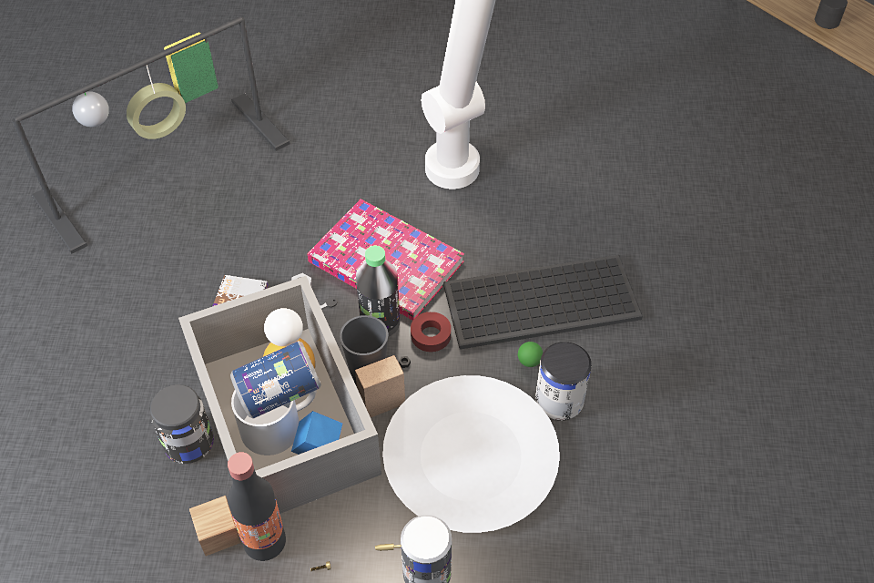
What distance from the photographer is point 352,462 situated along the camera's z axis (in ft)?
4.887

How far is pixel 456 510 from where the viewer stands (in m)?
1.508

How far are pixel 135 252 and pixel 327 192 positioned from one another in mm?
346

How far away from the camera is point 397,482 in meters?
1.527

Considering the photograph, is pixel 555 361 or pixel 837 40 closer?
pixel 555 361

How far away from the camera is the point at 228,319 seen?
5.265ft

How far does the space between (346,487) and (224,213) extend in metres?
0.580

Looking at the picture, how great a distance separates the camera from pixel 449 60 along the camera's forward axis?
1.663 meters

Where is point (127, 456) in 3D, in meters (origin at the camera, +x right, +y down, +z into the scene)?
(-0.459, 0.245, 1.572)

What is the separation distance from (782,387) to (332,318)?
0.716 m

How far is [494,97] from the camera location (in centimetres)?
203.5

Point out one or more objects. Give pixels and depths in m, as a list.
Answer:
- keyboard [541,301]: 1.721 m

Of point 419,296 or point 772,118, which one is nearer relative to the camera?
point 419,296

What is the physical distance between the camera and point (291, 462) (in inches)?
56.38

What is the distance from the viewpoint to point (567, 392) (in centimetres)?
153.8

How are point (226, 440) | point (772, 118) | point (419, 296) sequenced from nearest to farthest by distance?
point (226, 440) < point (419, 296) < point (772, 118)

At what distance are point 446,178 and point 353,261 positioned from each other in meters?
0.238

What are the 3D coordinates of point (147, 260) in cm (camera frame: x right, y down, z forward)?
(-48.9, -5.3, 179.6)
